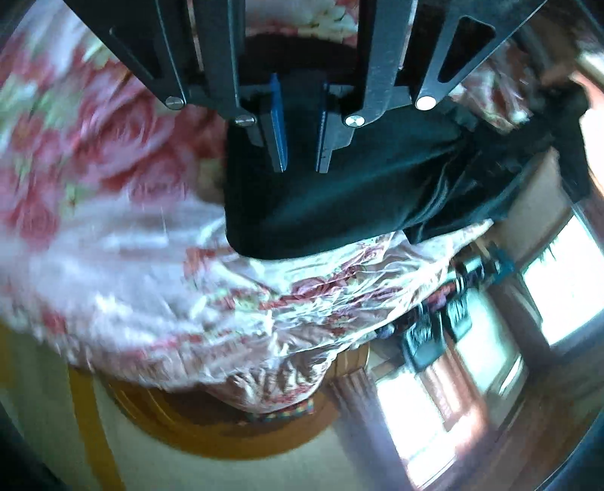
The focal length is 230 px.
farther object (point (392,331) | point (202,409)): point (392,331)
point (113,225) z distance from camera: 164 mm
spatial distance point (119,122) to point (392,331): 2184 mm
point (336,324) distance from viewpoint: 661 mm
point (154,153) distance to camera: 145 mm
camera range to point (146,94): 111 mm
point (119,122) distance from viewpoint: 112 mm
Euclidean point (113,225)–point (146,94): 125 mm
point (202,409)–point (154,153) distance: 1762 mm
